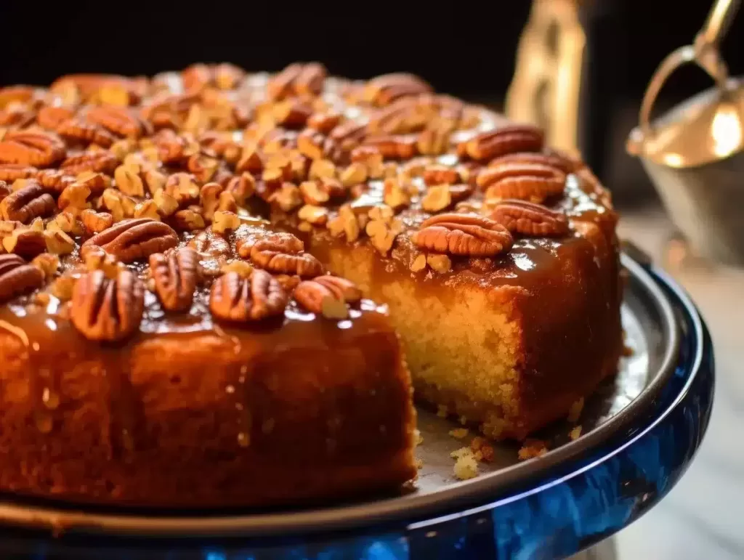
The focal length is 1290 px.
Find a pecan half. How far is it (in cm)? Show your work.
Position in the image: (463, 235)
Edge pixels: (414, 232), (514, 240)
Size in pixels = √((514 − 414)² + (240 − 232)²) = 100 px
Real size ≈ 3.1 cm
Distance from the camera = focal length × real size / size in pixels = 1290 × 3.1 / 100 = 40.0 cm
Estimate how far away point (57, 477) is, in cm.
35.4
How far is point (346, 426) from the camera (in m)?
0.358
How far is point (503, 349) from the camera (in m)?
0.394
